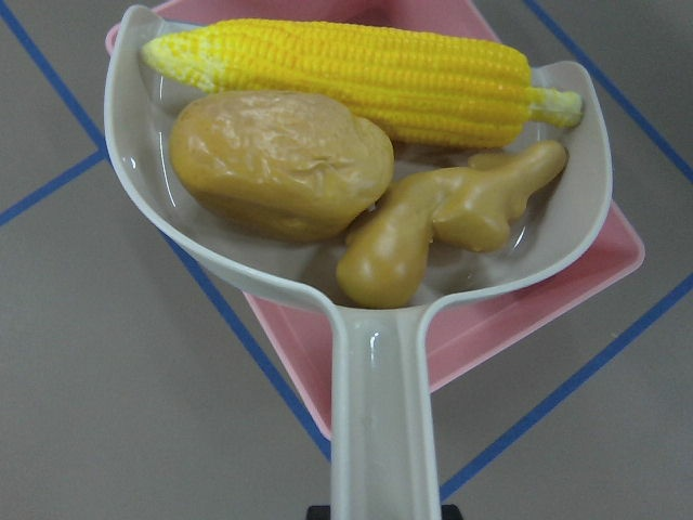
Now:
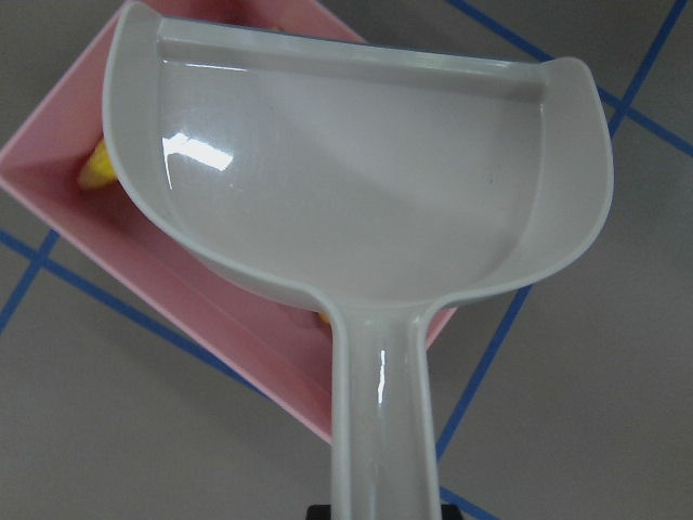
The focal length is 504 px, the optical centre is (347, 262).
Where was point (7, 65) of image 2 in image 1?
out of view
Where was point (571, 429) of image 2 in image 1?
out of view
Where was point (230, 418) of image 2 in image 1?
[216, 381]
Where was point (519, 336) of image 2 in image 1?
[559, 426]
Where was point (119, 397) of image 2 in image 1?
[117, 311]
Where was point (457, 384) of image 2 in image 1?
[472, 449]
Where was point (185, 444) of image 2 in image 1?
[159, 389]
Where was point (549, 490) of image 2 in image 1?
out of view
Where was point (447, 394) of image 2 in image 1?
[456, 457]
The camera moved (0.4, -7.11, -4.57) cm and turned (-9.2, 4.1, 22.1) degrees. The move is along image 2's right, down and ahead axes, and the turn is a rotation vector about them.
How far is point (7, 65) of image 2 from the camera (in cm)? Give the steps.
Same point in image 1: out of view, so can't triangulate
Estimated depth ≈ 45.8 cm
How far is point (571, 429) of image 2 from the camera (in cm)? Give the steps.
Same point in image 1: out of view, so can't triangulate
Estimated depth ≈ 47.1 cm
